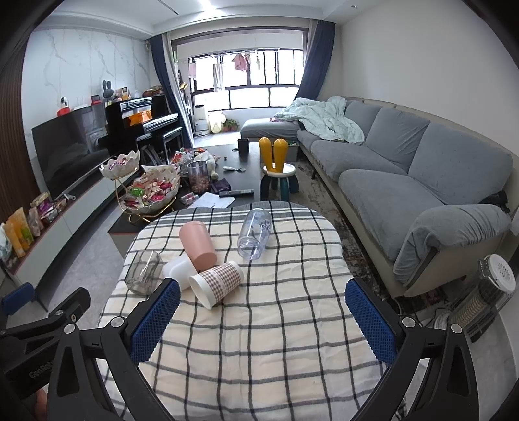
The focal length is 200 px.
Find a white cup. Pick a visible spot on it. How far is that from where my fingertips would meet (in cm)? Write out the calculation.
Where the fingertips would meet: pixel (264, 277), depth ≈ 12.9 cm
White cup: pixel (179, 269), depth ≈ 36.2 cm
Forward = object depth − fingertip depth = 36.2 − 12.9 = 23.3 cm
Right of the fingertips ≈ -16.4 cm
Down from the fingertips ≈ 5.5 cm
Distance = √(forward² + right² + down²) = √(23.3² + (-16.4)² + 5.5²) = 29.0 cm
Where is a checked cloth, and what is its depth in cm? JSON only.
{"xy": [283, 350], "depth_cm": 28.4}
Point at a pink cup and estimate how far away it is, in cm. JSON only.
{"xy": [195, 239], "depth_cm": 42.9}
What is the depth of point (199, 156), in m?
1.11
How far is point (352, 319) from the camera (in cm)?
31.8
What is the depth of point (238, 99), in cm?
404.7
